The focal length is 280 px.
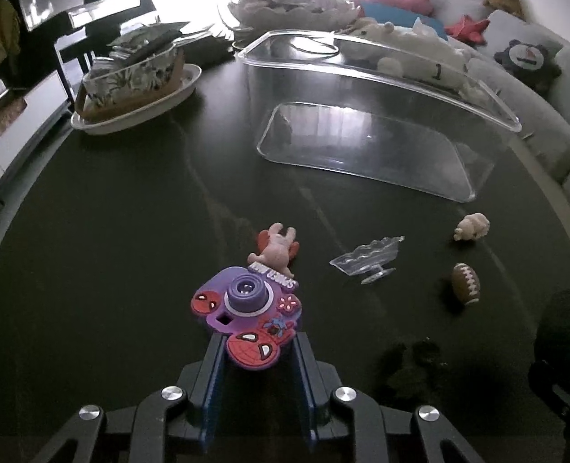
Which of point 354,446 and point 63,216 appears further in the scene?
point 63,216

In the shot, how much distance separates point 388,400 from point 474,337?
0.261 ft

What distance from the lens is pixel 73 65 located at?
1322mm

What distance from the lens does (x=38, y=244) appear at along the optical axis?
7.34 inches

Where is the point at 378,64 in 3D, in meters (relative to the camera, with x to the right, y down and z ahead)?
(0.157, -0.276, 0.377)

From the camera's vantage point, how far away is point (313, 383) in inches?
3.11

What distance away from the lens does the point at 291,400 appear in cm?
12.6

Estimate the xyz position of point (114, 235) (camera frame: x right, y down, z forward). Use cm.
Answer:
(-13.5, 0.0, 19.2)

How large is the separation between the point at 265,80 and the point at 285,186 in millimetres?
87

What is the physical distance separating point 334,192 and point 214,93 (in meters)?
0.25

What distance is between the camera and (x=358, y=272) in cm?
16.8

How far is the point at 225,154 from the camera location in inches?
9.94

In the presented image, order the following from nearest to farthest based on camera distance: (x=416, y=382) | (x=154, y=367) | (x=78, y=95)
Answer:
(x=416, y=382), (x=154, y=367), (x=78, y=95)

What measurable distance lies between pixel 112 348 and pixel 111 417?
10.2 cm

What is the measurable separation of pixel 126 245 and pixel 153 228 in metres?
0.03

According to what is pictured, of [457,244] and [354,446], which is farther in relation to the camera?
[457,244]

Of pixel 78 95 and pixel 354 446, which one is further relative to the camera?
pixel 78 95

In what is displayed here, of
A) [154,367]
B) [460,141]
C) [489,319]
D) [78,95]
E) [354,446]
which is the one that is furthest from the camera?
[78,95]

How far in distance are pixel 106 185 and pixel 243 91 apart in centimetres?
22.3

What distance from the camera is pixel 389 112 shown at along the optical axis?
182mm

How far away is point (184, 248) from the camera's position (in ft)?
0.61

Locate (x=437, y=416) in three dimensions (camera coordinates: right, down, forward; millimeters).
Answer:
(47, 52, 59)

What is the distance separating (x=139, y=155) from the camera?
0.853ft
